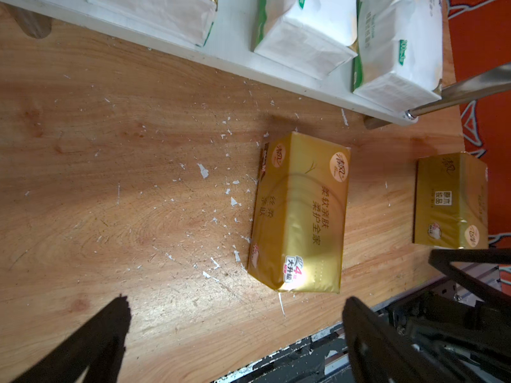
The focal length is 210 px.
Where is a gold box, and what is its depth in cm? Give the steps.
Position in the image: (297, 212)
Opposite edges: (253, 209), (345, 216)
Apparent span = sqrt((345 - 253)^2 + (216 - 209)^2) = 92 px
True span: about 10.4 cm
Depth = focal length * true span / apparent span = 210 * 10.4 / 92 = 23.7 cm
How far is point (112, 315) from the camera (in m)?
0.084
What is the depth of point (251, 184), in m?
0.281
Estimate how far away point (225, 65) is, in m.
0.215
